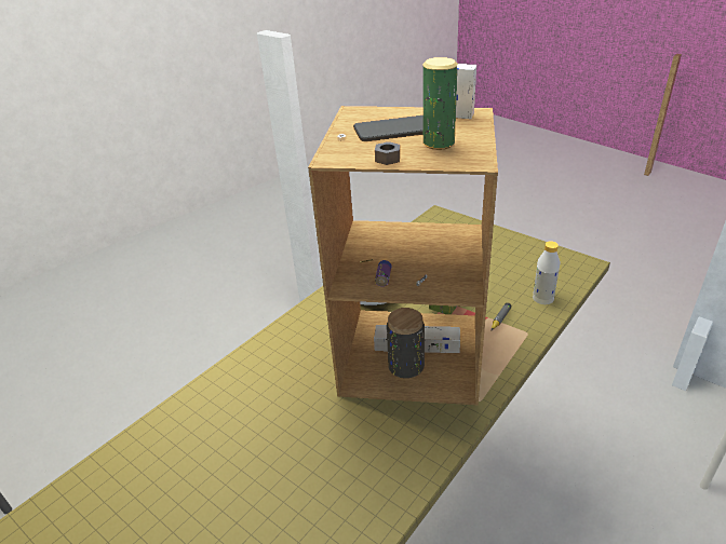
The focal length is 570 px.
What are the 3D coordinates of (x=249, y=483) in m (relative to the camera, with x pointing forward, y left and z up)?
(1.036, 0.204, -0.381)

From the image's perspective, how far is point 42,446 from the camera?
7.675 feet

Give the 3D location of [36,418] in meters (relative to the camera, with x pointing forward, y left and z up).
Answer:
(2.463, 1.359, -0.611)

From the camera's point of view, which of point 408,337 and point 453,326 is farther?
point 453,326

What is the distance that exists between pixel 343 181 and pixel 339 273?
18.6cm

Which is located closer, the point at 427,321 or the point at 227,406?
the point at 227,406

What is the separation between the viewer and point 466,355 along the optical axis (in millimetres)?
1252

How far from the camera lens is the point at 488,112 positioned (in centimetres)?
104.3

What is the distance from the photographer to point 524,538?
1865mm

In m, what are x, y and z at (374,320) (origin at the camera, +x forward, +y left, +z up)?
(1.373, -0.028, -0.117)

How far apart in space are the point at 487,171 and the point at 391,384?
54.3cm

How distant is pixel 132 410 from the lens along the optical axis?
2458mm

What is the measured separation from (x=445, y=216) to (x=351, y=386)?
760 mm

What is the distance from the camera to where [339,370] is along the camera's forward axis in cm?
117.5

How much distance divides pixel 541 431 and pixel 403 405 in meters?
1.28

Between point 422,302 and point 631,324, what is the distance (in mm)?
2070

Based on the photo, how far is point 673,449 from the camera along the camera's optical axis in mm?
2093

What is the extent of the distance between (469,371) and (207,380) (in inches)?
22.34

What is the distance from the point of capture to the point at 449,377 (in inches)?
47.34

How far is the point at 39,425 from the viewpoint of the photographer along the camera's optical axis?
2428 millimetres
